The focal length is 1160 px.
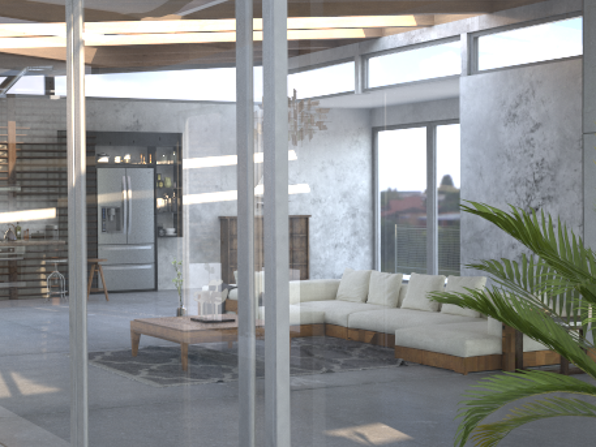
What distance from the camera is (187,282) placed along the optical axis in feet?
14.1

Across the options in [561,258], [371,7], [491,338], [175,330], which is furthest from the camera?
[175,330]

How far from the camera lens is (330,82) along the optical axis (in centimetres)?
359

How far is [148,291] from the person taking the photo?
459 cm

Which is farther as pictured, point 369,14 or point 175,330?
point 175,330

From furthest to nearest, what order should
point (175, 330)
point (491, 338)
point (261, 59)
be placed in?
point (175, 330) > point (261, 59) > point (491, 338)

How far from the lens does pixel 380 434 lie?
3.40 metres

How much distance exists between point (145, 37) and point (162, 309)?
1085mm

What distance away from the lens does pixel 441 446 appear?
10.4ft

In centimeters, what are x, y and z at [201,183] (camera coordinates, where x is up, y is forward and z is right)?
(15, 417, -35)

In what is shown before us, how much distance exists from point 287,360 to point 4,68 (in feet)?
10.4

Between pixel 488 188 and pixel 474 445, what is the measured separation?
0.67m

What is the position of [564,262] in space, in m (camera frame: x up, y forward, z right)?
(-0.09, 2.76, 0.61)

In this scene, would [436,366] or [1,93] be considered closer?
[436,366]

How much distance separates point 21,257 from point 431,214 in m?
3.35

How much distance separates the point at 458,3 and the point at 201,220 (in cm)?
146

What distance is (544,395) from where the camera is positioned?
2823 millimetres

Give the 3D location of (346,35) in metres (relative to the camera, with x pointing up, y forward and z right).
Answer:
(0.57, 3.51, 0.14)

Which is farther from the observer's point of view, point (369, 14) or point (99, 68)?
point (99, 68)

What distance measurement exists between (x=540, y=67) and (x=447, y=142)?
38 cm

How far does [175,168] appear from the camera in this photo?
4.36 meters

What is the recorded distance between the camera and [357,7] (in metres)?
3.46

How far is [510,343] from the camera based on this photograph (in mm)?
2921
